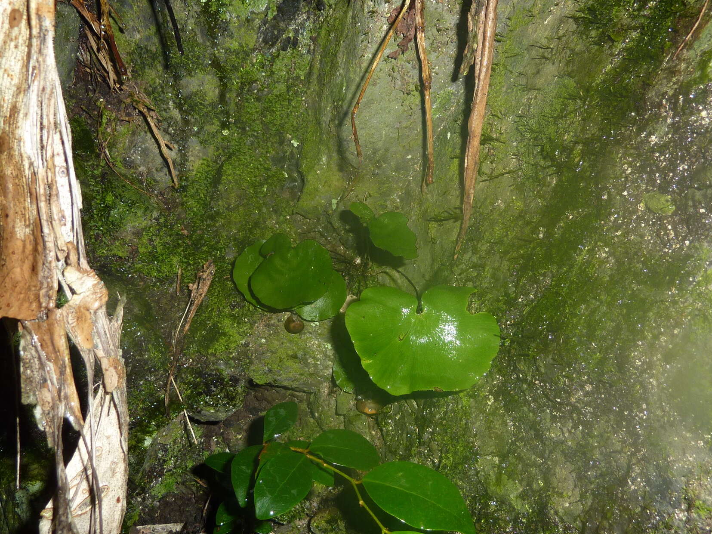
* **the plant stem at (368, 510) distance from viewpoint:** 136 millimeters.
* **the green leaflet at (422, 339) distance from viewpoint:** 152 millimeters.
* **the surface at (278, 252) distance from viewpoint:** 179 millimeters.
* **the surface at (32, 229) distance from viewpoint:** 107 millimeters.
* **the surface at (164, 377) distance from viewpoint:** 201 millimeters.
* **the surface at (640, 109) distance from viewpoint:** 120 millimeters.
